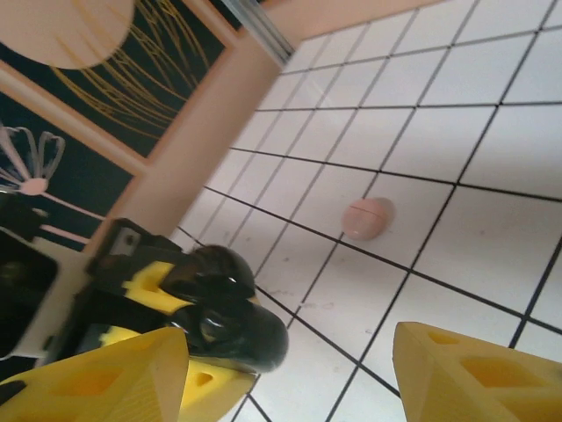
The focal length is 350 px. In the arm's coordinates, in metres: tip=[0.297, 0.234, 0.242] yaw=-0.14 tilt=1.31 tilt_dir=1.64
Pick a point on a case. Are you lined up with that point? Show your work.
Case: at (233, 321)
Going straight down, the gripper lands: below the image
Gap right in the image ~ -0.024 m
Gap up in the image ~ 0.016 m
Image right, in the arm's axes = (cos(yaw), sin(yaw)) = (cos(-0.14), sin(-0.14)) = (0.990, -0.140)
Image up, in the arm's axes = (-sin(yaw), cos(yaw)) = (0.140, 0.990)
Move = gap right * image right + gap up * image up = -0.024 * (0.990, -0.140) + 0.016 * (0.140, 0.990) = (-0.022, 0.019) m
New position = tip + move = (0.297, 0.234) + (-0.022, 0.019) = (0.275, 0.253) m
Distance to move = sqrt((-0.022)**2 + 0.019**2) = 0.029 m
Lined up (within 0.02 m)? 0.029 >= 0.02, so no
